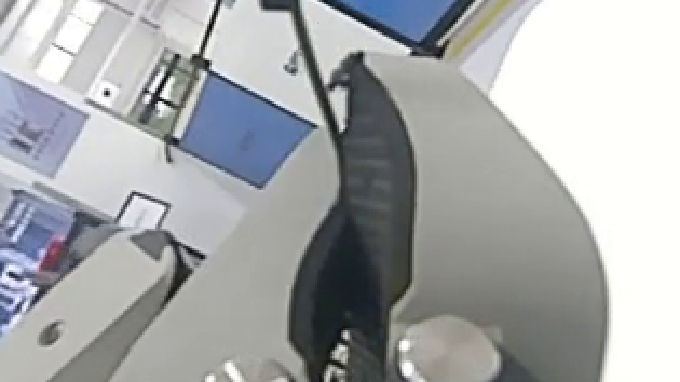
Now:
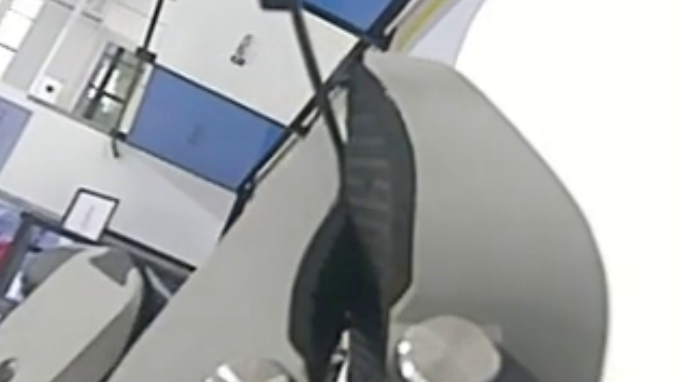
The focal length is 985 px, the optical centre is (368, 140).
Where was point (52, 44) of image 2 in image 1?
[111, 49]
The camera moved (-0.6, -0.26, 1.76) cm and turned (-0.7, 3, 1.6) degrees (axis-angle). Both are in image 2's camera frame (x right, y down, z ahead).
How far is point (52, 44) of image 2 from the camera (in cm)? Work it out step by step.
In image 1: (111, 49)
Lens distortion: small
With the camera's turn undone = (111, 49) rotated by (0.7, -3, -1.6) degrees = (52, 43)
Parallax in y = 43 - 44 = -1 px, too small to triangulate
Depth by eye ≈ 629.1 cm
